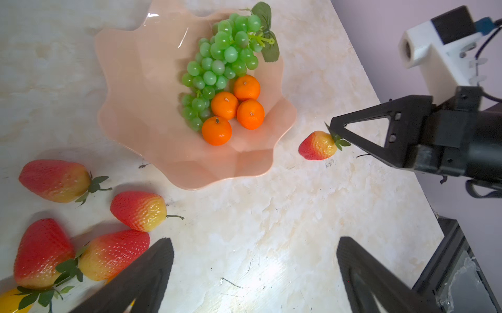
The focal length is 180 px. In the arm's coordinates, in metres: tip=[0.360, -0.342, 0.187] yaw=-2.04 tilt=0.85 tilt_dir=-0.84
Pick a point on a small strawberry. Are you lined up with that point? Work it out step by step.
Small strawberry: pixel (58, 179)
Spot straight below the gripper: (206, 225)
Gap right in the image ≈ -0.154 m
Gap up in the image ≈ 0.047 m
Image right, in the arm's axes = (cos(yaw), sin(yaw)) = (cos(-2.04), sin(-2.04)) = (-0.452, -0.892)
Image up, in the arm's axes = (-sin(yaw), cos(yaw)) = (0.892, -0.452)
Move = gap right × image right + gap up × image up = -0.154 × (-0.452, -0.892) + 0.047 × (0.892, -0.452) = (0.112, 0.116) m
Goal = tip + move = (0.360, -0.342) + (0.112, 0.116) = (0.472, -0.226) m
Distance to move = √(0.112² + 0.116²) = 0.161 m
Lined up (within 0.02 m)? 0.161 ≥ 0.02, so no
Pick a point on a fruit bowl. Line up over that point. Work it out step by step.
Fruit bowl: pixel (145, 56)
Spot straight below the gripper: (206, 225)
Gap right in the image ≈ -0.101 m
Gap up in the image ≈ 0.201 m
Image right, in the arm's axes = (cos(yaw), sin(yaw)) = (cos(-2.04), sin(-2.04)) = (-0.452, -0.892)
Image up, in the arm's axes = (-sin(yaw), cos(yaw)) = (0.892, -0.452)
Move = gap right × image right + gap up × image up = -0.101 × (-0.452, -0.892) + 0.201 × (0.892, -0.452) = (0.225, -0.001) m
Goal = tip + move = (0.360, -0.342) + (0.225, -0.001) = (0.585, -0.343) m
Distance to move = √(0.225² + (-0.001)²) = 0.225 m
Lined up before the move (within 0.02 m)? 0.225 ≥ 0.02, so no
